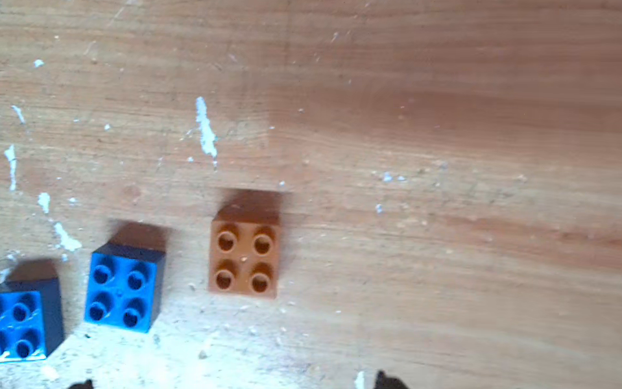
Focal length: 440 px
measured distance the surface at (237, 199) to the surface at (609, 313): 7 inches
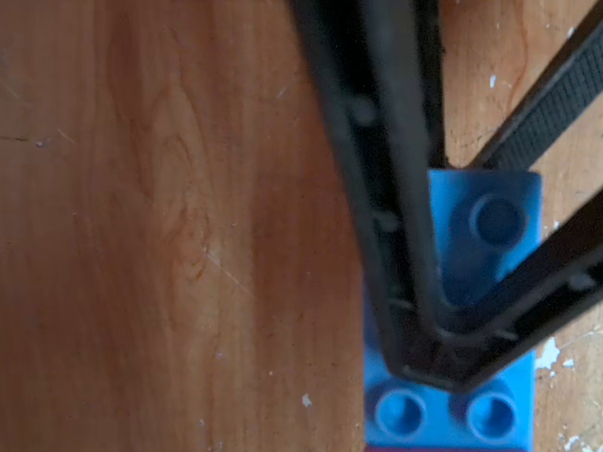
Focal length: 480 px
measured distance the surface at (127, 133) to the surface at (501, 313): 6 inches
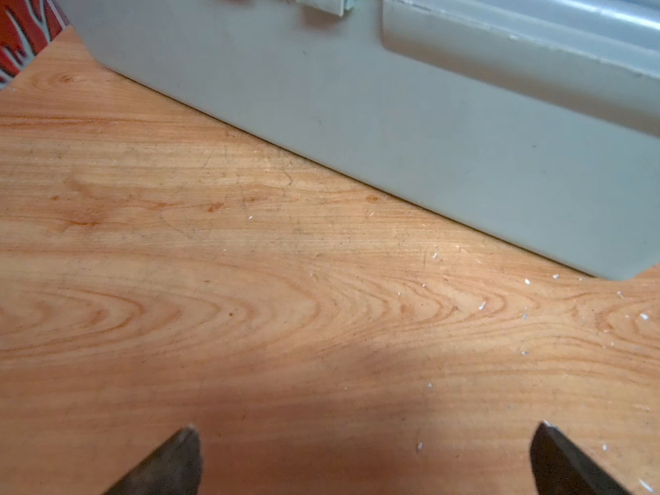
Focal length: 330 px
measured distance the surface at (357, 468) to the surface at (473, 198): 5 inches
